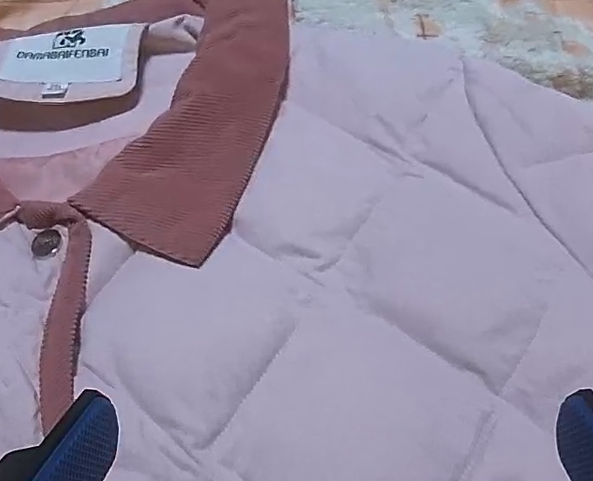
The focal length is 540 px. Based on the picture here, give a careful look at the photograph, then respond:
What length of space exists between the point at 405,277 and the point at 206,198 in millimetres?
82

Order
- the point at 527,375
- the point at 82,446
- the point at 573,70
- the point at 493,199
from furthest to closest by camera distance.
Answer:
the point at 573,70, the point at 493,199, the point at 527,375, the point at 82,446

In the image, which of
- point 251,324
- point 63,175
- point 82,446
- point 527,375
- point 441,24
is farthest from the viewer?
point 441,24

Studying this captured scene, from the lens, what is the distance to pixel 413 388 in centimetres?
16.3

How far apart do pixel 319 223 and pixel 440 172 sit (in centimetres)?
5.5

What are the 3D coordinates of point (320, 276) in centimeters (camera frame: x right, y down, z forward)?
(0.8, 1.2, 18.8)

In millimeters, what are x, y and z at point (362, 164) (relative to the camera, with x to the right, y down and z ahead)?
(26, -31, 214)

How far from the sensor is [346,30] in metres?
0.269

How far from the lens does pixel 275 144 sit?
221 mm

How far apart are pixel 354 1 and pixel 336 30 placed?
63 mm

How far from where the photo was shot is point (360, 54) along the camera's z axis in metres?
0.253

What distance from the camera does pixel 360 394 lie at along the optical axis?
0.538 ft

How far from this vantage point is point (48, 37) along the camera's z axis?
258 millimetres

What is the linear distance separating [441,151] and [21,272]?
178mm

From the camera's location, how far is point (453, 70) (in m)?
0.247

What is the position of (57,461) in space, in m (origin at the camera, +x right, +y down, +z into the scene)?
(-0.043, 0.039, 0.083)

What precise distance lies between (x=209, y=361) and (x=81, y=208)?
8.7 cm

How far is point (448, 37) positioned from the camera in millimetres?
299

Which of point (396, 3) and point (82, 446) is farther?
point (396, 3)

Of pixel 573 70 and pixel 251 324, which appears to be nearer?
pixel 251 324

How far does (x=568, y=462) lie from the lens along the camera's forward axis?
0.096 m

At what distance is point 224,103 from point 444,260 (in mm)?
112

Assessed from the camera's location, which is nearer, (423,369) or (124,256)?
(423,369)
